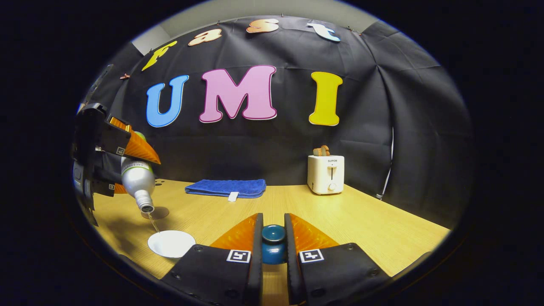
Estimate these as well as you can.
(1) Please report the distance between the lens and the dark blue glazed teacup lid located at column 273, row 243.
Solution: 9.1 cm
(2) Quick one: depth of the boxy cream toaster located at column 326, row 174?
Solution: 49.4 cm
(3) what depth is the folded blue towel located at column 226, row 187 at
Solution: 60.4 cm
(4) how far apart the surface at column 387, row 129 and the surface at column 160, row 143
Solution: 128.9 cm
(5) Report the depth value at the surface at column 300, row 103.
Solution: 60.3 cm
